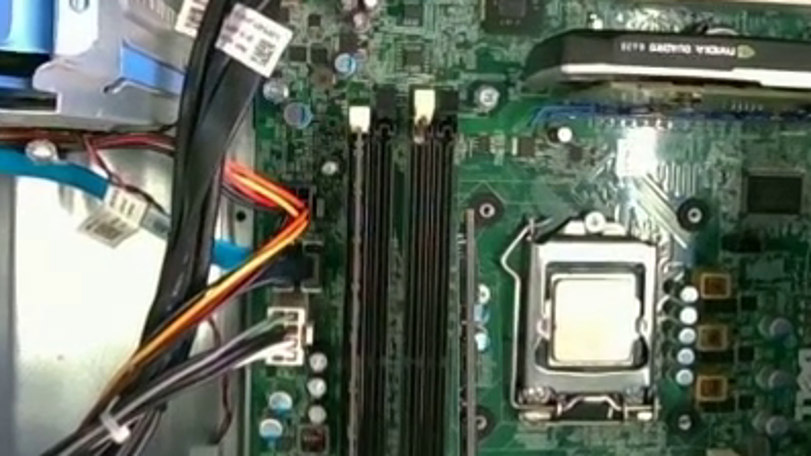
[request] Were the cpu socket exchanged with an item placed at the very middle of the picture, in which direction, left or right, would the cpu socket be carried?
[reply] left
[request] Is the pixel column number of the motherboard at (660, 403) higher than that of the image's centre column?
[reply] yes
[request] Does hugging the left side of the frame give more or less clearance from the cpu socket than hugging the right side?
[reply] more
